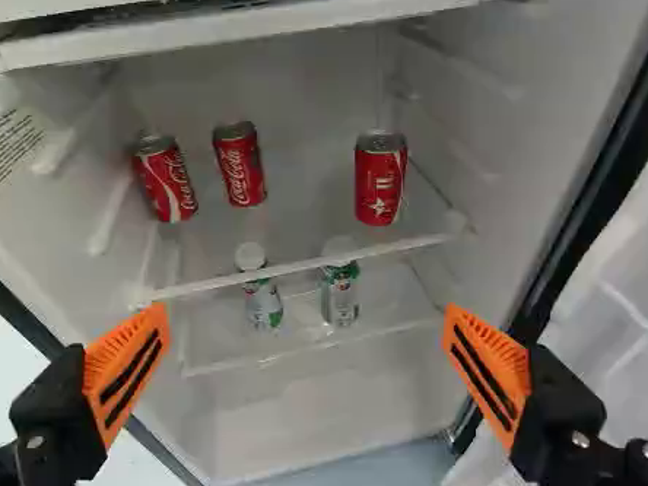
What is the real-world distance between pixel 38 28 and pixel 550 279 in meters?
0.453

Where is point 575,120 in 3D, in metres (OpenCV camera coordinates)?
(0.184, -0.090, 0.261)

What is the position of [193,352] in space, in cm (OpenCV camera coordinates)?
(-19.5, 16.3, 51.1)

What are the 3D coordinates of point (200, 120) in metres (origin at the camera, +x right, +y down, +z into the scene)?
(-0.191, -0.188, 0.521)

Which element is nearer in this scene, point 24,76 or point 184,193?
point 24,76

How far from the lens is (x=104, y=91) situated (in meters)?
0.378

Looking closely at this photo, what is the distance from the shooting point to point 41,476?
0.090m

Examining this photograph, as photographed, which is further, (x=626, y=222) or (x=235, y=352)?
(x=235, y=352)

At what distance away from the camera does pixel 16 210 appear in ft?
0.734

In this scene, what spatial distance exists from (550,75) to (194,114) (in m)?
0.448

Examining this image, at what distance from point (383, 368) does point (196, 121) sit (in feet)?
1.794

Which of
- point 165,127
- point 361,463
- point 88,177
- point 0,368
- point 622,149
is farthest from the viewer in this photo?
point 0,368

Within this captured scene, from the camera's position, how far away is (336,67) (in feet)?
1.733

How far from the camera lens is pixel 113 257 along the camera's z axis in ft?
1.124

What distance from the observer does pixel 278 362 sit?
67.9cm

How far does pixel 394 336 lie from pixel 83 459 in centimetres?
64.7

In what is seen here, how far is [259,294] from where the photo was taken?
487 millimetres

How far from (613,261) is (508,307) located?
19.7 cm

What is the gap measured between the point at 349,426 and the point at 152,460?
343mm

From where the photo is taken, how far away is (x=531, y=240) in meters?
0.333

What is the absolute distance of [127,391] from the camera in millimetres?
137

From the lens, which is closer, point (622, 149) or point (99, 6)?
point (99, 6)

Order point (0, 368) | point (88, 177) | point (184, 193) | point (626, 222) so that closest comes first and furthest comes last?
point (626, 222)
point (88, 177)
point (184, 193)
point (0, 368)
